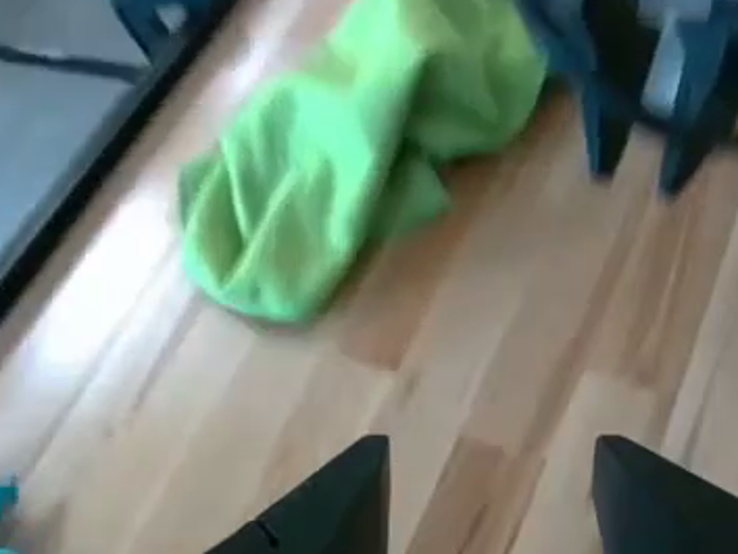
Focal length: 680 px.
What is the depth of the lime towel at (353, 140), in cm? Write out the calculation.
True size ≈ 11.6 cm
Edge pixels: (290, 73), (426, 219)
Size in pixels = √((426 − 290)² + (219 − 73)²) = 200 px
Depth = focal length × true size ÷ size in pixels = 680 × 11.6 ÷ 200 = 39.4 cm
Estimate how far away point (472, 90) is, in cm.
37.1
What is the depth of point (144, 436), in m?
0.365
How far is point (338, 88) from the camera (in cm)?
37.2
